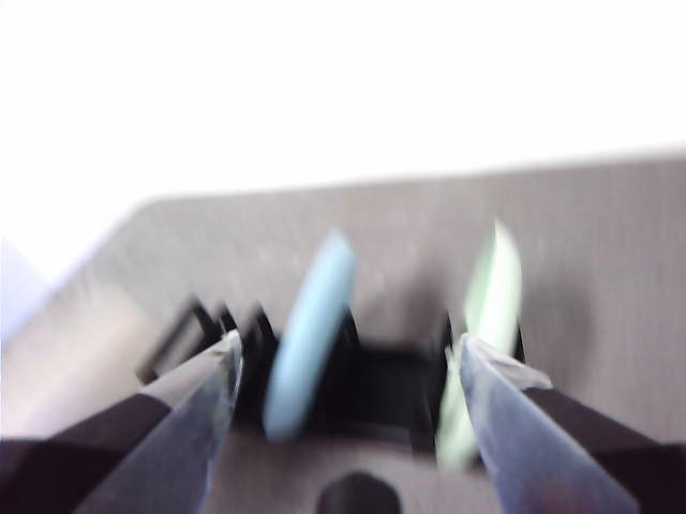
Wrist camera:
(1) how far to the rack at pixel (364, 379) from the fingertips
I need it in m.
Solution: 0.419m
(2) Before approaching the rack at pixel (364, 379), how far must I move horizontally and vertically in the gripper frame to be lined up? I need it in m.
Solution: right 0.016m / down 0.251m
